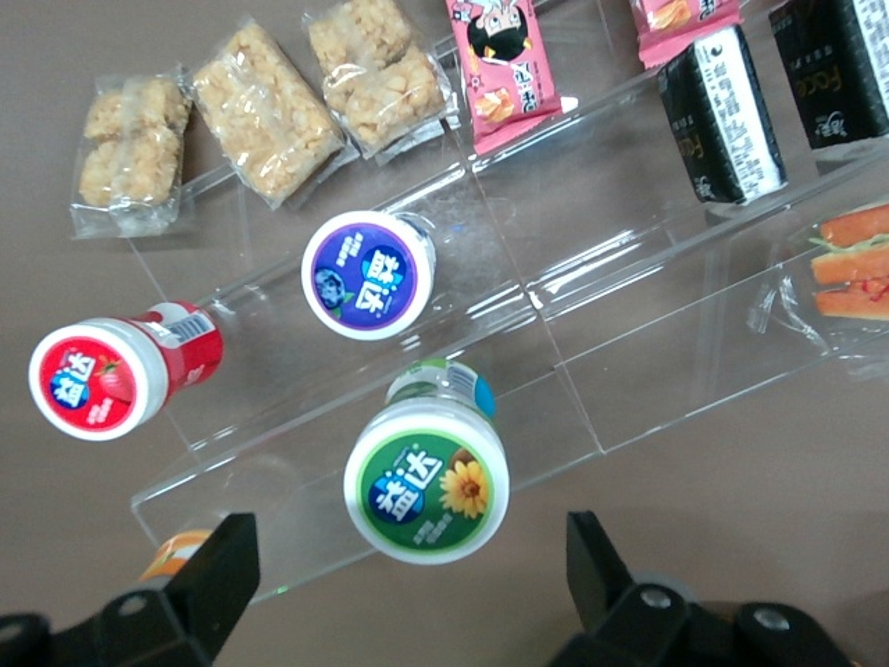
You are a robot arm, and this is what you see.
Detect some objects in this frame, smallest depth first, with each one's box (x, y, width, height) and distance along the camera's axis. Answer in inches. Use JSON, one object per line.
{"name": "packaged sandwich", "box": [811, 204, 78, 117], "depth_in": 8.5}
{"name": "black snack package", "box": [658, 25, 128, 179], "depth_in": 9.0}
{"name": "black snack package", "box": [770, 0, 119, 149], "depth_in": 9.1}
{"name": "pink snack packet", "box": [446, 0, 115, 154], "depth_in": 11.9}
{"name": "packaged sandwich", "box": [304, 0, 152, 158], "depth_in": 12.6}
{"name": "packaged sandwich", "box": [192, 18, 157, 190], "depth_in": 13.2}
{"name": "packaged sandwich", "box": [71, 72, 119, 167], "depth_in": 13.4}
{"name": "clear acrylic display rack", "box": [132, 0, 757, 599], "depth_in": 15.2}

